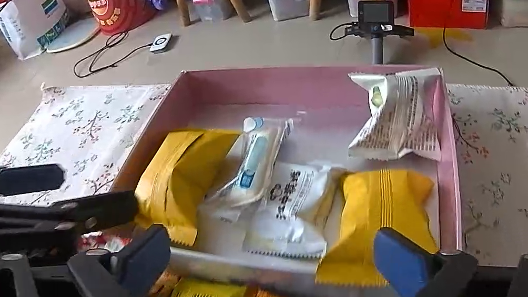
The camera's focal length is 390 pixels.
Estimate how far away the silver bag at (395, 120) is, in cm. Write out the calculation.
Real size ~ 6.7 cm
Opposite edges: (394, 159), (397, 72)
Size in the image = sqrt((397 - 394)**2 + (159 - 72)**2) = 87 px
Depth = focal length * real size / size in the image = 390 * 6.7 / 87 = 30.0 cm
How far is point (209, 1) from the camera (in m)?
1.19
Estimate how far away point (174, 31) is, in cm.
126.2
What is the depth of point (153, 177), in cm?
28.7
